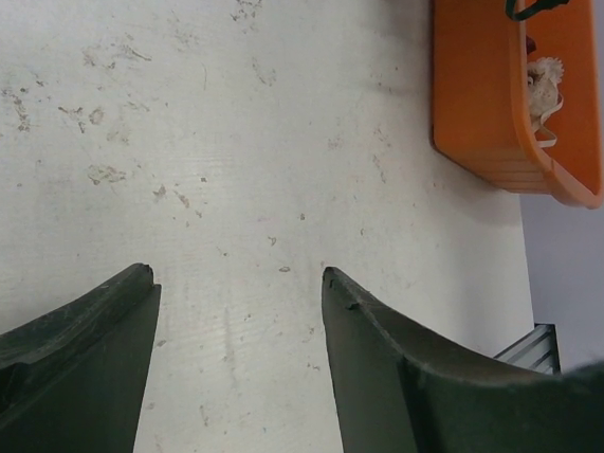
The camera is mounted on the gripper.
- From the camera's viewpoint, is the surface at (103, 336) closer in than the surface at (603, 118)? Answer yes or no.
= Yes.
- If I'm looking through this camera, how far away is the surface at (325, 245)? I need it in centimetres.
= 37.3
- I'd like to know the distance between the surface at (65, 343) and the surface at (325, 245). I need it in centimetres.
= 30.0
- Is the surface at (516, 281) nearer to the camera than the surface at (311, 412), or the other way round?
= surface at (311, 412)
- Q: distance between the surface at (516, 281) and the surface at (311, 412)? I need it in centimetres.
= 44.2
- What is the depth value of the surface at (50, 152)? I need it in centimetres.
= 21.9
